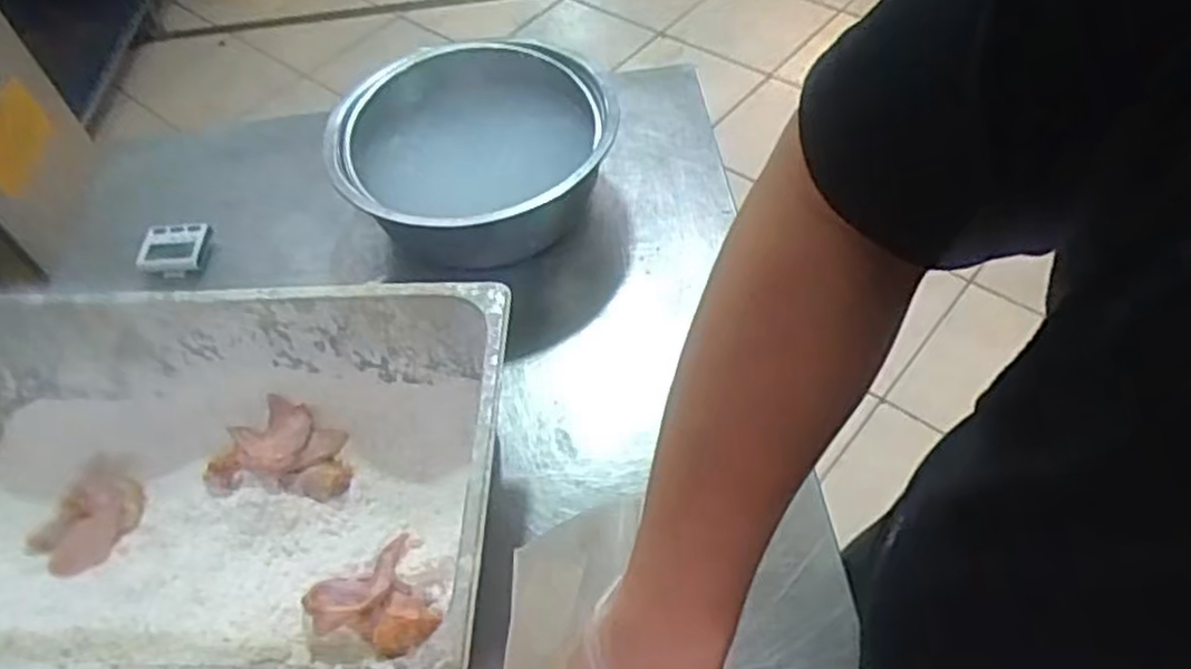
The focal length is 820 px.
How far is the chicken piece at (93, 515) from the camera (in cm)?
73.2
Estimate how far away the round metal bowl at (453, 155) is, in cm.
91.5
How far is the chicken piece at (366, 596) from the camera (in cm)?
64.8
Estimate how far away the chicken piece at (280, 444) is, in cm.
72.2
